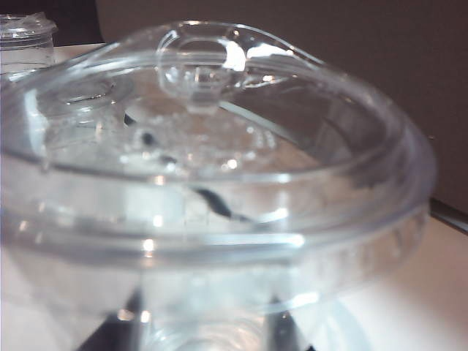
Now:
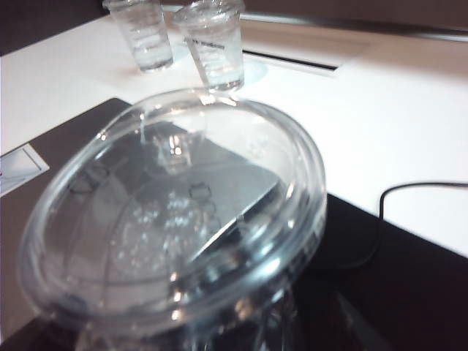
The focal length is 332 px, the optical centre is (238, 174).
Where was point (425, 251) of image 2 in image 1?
out of view
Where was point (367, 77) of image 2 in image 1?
[354, 320]
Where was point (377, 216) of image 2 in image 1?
out of view
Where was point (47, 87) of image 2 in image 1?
out of view
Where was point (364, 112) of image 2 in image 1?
out of view
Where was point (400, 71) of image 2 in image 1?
[425, 325]
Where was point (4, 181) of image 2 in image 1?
out of view
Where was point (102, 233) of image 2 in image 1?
out of view
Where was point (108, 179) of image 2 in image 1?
out of view
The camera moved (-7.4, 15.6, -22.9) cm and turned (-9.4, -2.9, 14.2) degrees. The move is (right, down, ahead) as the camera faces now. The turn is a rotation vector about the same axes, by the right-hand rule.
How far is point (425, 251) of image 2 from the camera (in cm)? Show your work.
In image 1: out of view, so can't triangulate
Estimated depth: about 22.3 cm
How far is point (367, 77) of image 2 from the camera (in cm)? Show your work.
In image 1: (354, 320)
Lens distortion: small
Corrected for the turn = (354, 320) rotated by (9.4, 2.9, -14.2) degrees = (392, 228)
Parallax in y = 228 - 77 = 151 px
Pixels from centre = 228 - 174 = 54 px
Depth = (focal length * move down - pixels from centre * move ahead) / parallax = (332 * 15.6 - 54 * (-22.9)) / 151 = (5179.2 - (-1236.6)) / 151 = 6415.8 / 151 = 42.5 cm
